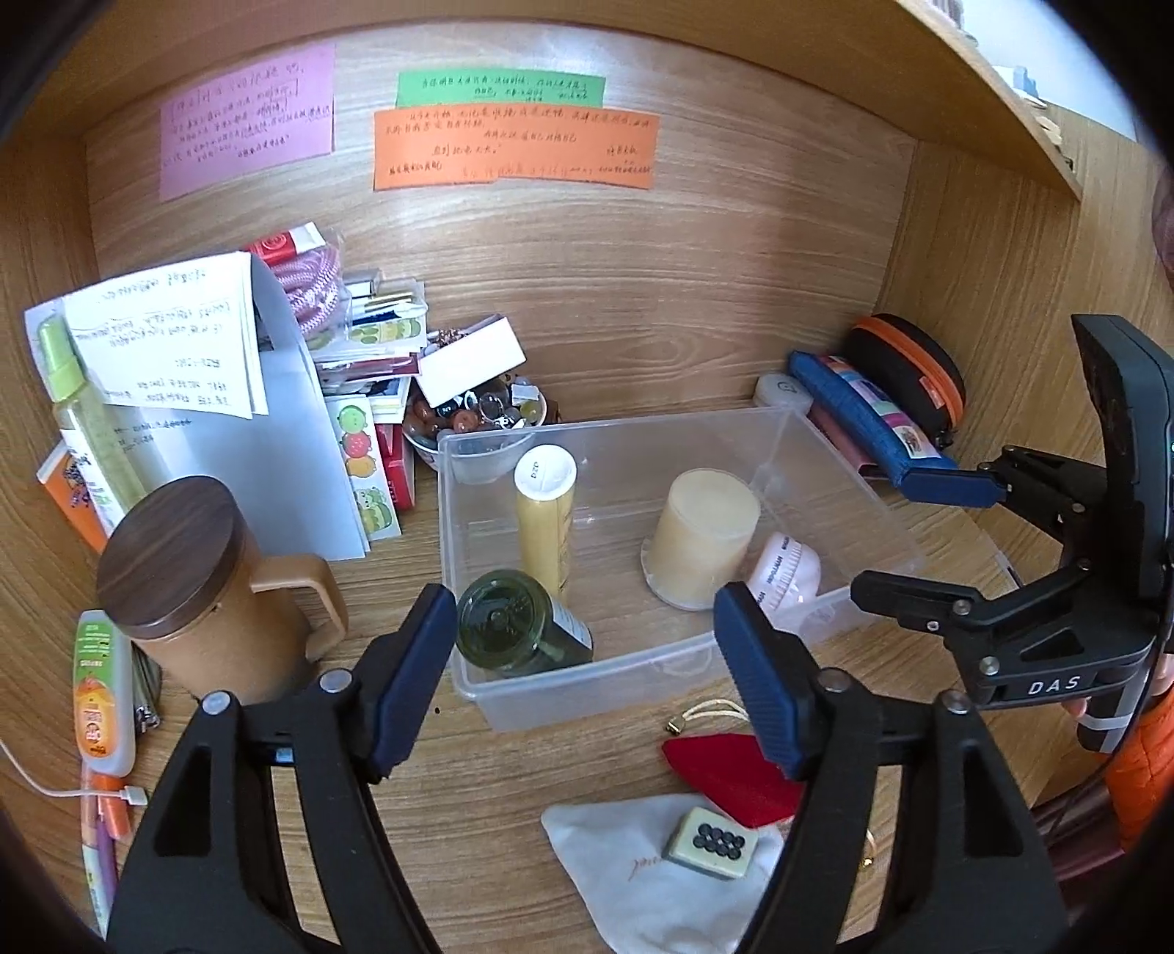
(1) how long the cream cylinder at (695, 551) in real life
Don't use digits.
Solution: Eighty-six millimetres.
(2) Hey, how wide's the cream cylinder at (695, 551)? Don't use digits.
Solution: Fifty-two millimetres.
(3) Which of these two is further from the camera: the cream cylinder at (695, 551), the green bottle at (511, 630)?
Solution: The cream cylinder.
